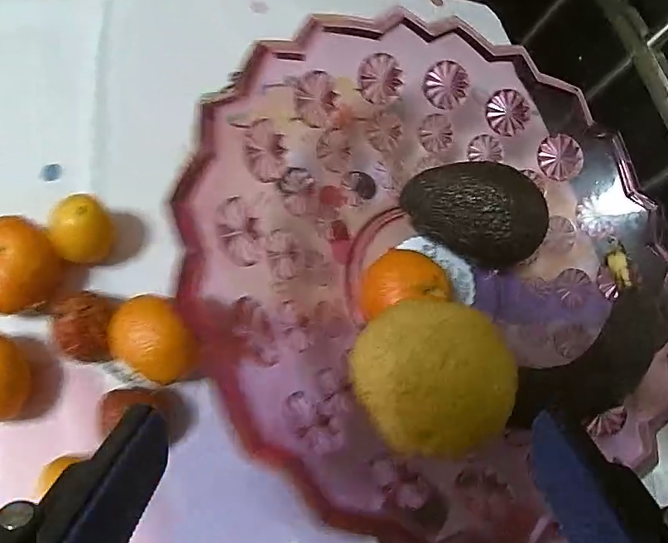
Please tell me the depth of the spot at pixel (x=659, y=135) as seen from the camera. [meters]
0.381 meters
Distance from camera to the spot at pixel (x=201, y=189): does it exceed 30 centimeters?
Nope
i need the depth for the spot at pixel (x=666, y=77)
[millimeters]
360 millimeters
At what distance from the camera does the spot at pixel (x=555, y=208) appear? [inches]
11.7 inches
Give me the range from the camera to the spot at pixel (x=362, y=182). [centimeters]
28.0 centimeters
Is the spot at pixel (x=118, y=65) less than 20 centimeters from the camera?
Nope
